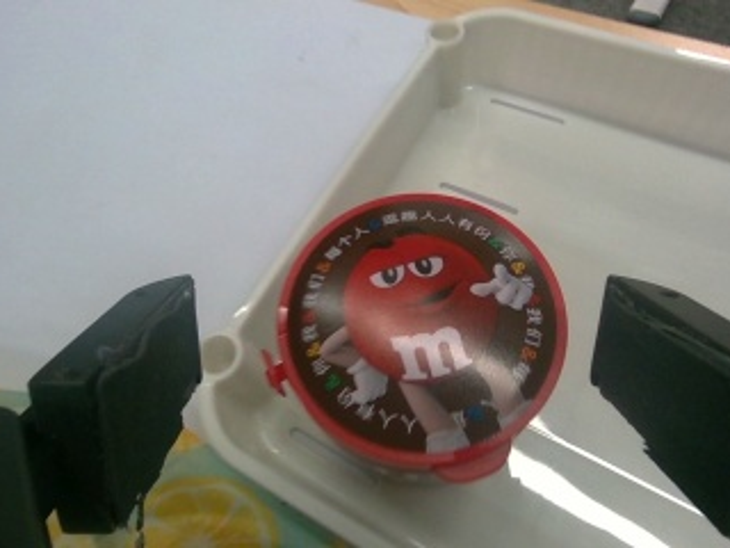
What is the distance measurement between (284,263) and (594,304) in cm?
11.5

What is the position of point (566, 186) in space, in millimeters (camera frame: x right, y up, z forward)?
(85, 37, 210)

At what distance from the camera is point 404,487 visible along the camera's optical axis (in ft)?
0.54

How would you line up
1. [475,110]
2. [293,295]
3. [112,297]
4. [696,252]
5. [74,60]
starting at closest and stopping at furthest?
[293,295], [696,252], [112,297], [475,110], [74,60]

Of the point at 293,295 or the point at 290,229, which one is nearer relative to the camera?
the point at 293,295

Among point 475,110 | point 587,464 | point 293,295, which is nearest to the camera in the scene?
point 293,295

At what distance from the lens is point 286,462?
17.1 cm

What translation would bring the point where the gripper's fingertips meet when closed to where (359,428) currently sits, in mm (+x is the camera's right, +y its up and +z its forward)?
(-7, -26, -7)

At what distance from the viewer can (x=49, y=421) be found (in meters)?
0.06

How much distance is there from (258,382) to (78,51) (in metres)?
0.25

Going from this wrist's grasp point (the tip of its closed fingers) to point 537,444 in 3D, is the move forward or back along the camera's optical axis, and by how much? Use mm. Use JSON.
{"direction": "forward", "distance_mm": 54}

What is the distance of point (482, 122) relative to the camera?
9.06 inches

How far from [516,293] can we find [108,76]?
270 mm

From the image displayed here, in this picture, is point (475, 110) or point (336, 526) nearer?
point (336, 526)

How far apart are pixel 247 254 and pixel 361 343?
113mm

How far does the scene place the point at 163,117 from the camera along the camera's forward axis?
0.26 metres

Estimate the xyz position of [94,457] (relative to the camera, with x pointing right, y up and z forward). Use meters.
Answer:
(-0.035, -0.024, 0.063)

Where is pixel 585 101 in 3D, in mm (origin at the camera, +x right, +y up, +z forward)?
(97, 76, 220)

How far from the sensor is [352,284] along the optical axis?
12.3 centimetres

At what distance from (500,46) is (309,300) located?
161 mm

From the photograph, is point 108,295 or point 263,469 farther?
point 108,295

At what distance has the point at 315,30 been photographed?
278 mm

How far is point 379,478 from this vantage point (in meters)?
0.17

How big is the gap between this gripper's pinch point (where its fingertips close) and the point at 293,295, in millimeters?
27

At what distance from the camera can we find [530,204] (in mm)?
208

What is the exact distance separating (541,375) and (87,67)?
11.90 inches

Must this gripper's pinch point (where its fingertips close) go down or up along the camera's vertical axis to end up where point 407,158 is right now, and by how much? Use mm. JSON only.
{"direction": "up", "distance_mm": 58}
